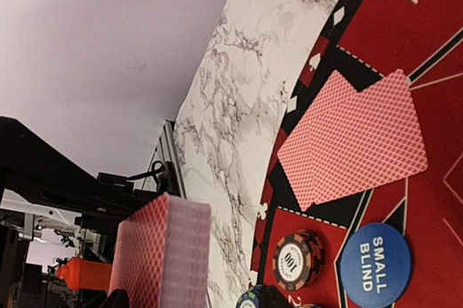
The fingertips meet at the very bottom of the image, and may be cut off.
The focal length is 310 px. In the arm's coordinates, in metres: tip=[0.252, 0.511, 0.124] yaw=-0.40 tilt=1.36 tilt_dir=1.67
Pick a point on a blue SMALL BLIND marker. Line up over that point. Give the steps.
Blue SMALL BLIND marker: pixel (377, 256)
Spot straight below the gripper: (377, 288)
Error right in the picture ≈ 0.003 m
Error up in the picture ≈ 0.018 m
Picture right, in the arm's axes = (cos(yaw), sin(yaw)) = (cos(-0.40), sin(-0.40)) = (0.921, -0.389)
Picture up, in the arm's axes = (-sin(yaw), cos(yaw)) = (0.389, 0.921)
Move = error right · picture right + error up · picture up = 0.003 · (0.921, -0.389) + 0.018 · (0.389, 0.921) = (0.010, 0.015) m
Target = tip + move = (0.252, 0.511) + (0.010, 0.015) = (0.262, 0.526) m
Distance to move = √(0.010² + 0.015²) = 0.018 m
Lined up before the move (within 0.02 m)? 0.018 < 0.02, so yes
